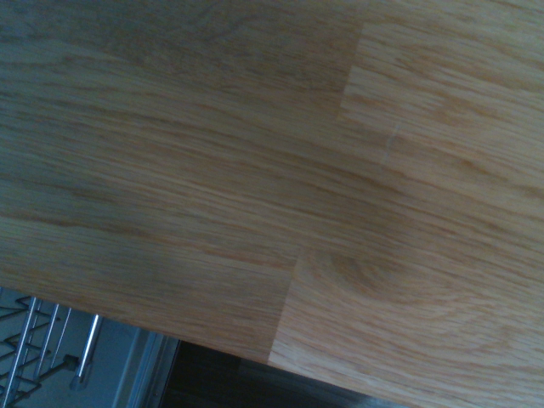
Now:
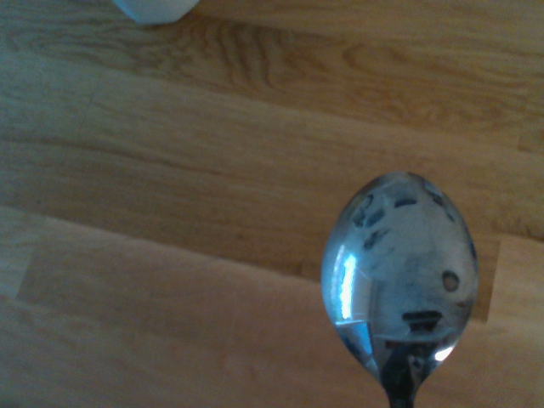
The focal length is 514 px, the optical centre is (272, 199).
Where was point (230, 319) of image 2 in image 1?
out of view
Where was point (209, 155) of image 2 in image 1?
out of view
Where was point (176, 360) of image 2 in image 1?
out of view
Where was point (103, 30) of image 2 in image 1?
out of view
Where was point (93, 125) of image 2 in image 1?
out of view
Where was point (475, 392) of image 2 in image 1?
out of view
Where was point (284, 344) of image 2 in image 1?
out of view
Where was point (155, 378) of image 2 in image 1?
out of view
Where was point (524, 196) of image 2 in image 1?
out of view
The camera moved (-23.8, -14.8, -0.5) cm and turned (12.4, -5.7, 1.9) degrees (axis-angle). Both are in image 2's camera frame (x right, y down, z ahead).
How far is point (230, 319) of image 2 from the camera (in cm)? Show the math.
In image 1: out of view, so can't triangulate
Depth by eye ≈ 28.1 cm
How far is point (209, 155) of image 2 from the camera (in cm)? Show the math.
In image 1: out of view, so can't triangulate
Depth by eye ≈ 30.9 cm
